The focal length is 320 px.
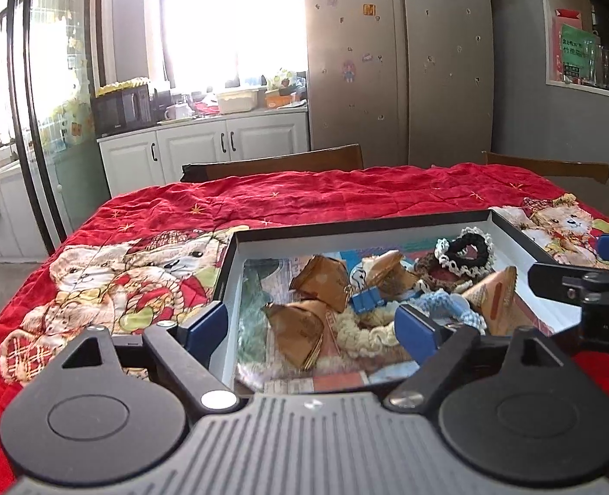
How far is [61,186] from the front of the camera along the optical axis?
1562mm

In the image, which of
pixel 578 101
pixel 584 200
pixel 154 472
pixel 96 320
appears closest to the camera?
pixel 154 472

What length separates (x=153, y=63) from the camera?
1.829 m

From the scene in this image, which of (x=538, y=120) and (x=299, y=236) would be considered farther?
(x=538, y=120)

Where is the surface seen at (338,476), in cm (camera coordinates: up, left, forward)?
(-3.7, -0.5, 4.2)

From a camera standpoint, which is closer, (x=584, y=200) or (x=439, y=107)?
(x=584, y=200)

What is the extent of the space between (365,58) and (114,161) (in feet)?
5.338

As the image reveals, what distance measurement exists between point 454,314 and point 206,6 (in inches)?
95.56

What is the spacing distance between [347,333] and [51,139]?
2097mm

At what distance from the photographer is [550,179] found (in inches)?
24.62

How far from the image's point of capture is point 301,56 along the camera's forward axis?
1866 millimetres

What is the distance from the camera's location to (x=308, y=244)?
1.167 ft

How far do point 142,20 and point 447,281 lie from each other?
249.4 centimetres

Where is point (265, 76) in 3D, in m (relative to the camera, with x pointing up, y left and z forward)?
(1.105, 0.263, 1.883)

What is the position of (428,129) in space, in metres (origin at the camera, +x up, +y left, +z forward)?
(0.546, -0.576, 1.354)

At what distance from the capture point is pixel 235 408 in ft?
0.198

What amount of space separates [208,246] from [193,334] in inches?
12.20

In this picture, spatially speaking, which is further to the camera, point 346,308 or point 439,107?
point 439,107

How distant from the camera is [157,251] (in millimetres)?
405

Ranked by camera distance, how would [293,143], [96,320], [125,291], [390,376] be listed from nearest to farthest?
[390,376] < [96,320] < [125,291] < [293,143]

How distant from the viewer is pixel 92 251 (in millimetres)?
415

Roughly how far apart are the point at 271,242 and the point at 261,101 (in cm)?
165.9

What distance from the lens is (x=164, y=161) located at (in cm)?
178.4
